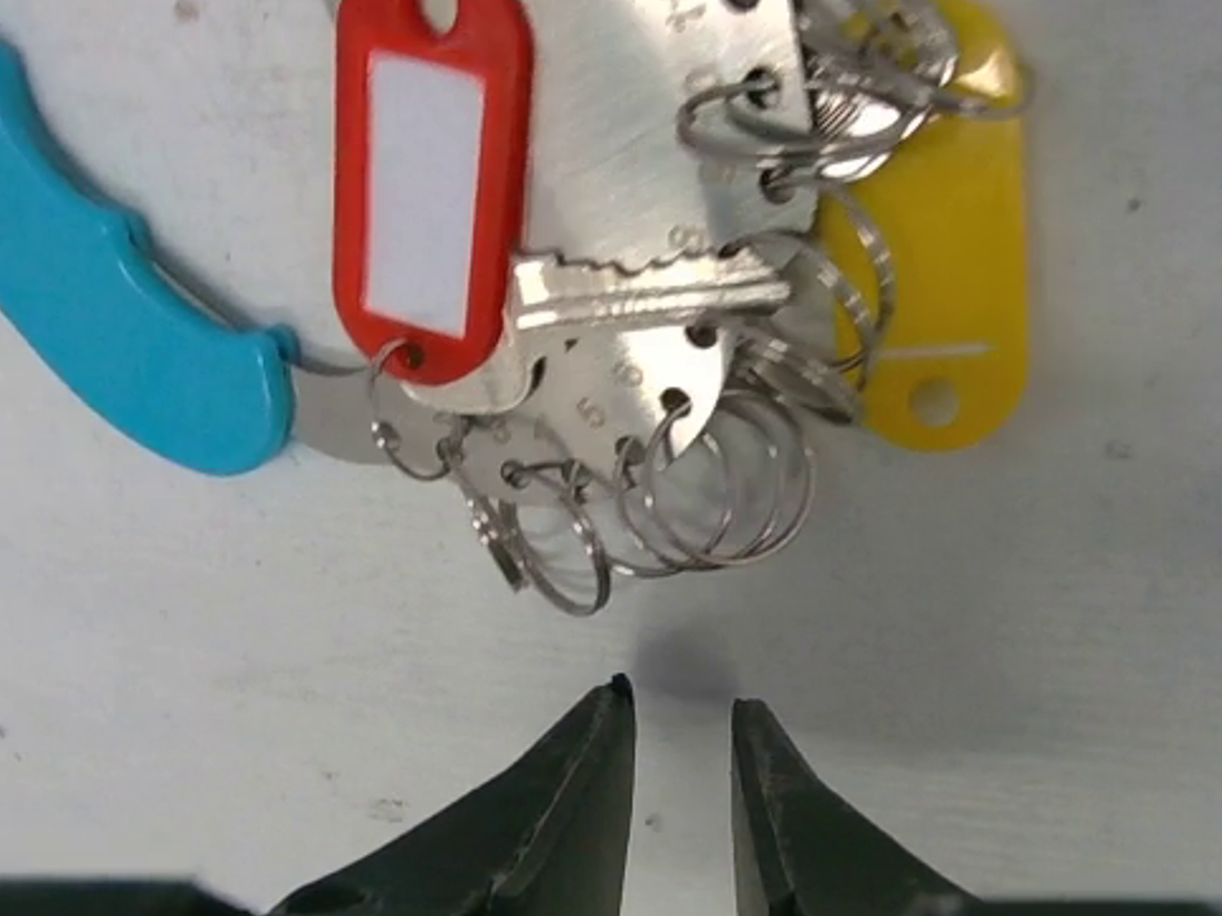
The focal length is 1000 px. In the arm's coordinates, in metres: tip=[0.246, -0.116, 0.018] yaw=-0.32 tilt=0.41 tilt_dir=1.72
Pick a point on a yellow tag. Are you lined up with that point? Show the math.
Yellow tag: pixel (950, 198)
Where the gripper would land: (690, 682)
Offset right in the picture ≈ 0.031 m
Offset up in the picture ≈ 0.074 m
Picture right, in the arm's axes = (cos(yaw), sin(yaw)) = (cos(-0.32), sin(-0.32)) = (0.949, -0.315)
Picture up, in the arm's axes = (-sin(yaw), cos(yaw)) = (0.315, 0.949)
Move = offset right × picture right + offset up × picture up = 0.031 × (0.949, -0.315) + 0.074 × (0.315, 0.949) = (0.053, 0.060) m
Goal = tip + move = (0.246, -0.116) + (0.053, 0.060) = (0.299, -0.056) m
Length of the move = √(0.053² + 0.060²) = 0.080 m
Lined up (within 0.02 m)? 0.080 ≥ 0.02, so no
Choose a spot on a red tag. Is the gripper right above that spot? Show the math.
Red tag: pixel (431, 115)
Where the gripper would land: (690, 682)
Offset right in the picture ≈ -0.027 m
Offset up in the picture ≈ 0.081 m
Picture right, in the arm's axes = (cos(yaw), sin(yaw)) = (cos(-0.32), sin(-0.32)) = (0.949, -0.315)
Picture up, in the arm's axes = (-sin(yaw), cos(yaw)) = (0.315, 0.949)
Move = offset right × picture right + offset up × picture up = -0.027 × (0.949, -0.315) + 0.081 × (0.315, 0.949) = (0.000, 0.085) m
Goal = tip + move = (0.246, -0.116) + (0.000, 0.085) = (0.246, -0.031) m
Length of the move = √(0.000² + 0.085²) = 0.085 m
Lined up (within 0.02 m)? 0.085 ≥ 0.02, so no
